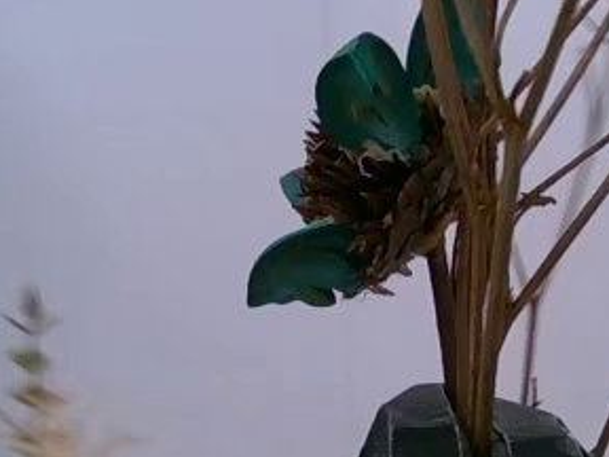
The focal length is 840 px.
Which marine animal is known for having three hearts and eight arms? The octopus.
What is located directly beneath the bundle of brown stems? A dark, faceted container.
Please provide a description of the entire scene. A dried decorative flower with glossy teal petals and a rough brown center stands among several bare brown stems, which rise from a dark, faceted container at the bottom of the view. A blurred plant-like sprig appears in the lower left corner. The background is a plain, pale wall with a slightly bluish or lavender tint.
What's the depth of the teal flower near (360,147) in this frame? 9.8 centimetres.
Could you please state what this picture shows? The picture shows a teal-petaled dried flower and bare brown stems in a dark container against a pale wall.
